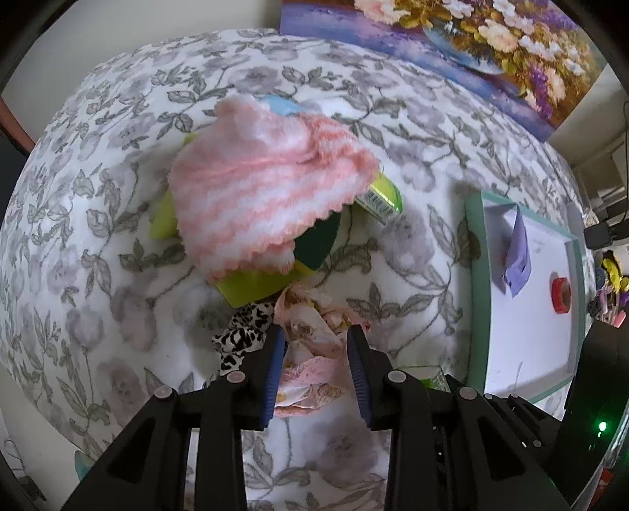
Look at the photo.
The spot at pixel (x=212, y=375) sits 159 mm from the camera.
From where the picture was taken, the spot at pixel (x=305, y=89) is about 228 mm away.
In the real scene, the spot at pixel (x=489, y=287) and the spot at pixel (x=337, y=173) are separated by 162 mm, point to point.
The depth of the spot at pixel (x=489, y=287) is 171 mm.
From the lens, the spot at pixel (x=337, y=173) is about 135 mm away.
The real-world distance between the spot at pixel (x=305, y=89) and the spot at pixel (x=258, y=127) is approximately 193 mm.
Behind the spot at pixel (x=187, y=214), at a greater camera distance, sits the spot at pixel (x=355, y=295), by 61 mm.
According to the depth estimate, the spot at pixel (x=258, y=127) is 101 mm from the camera.
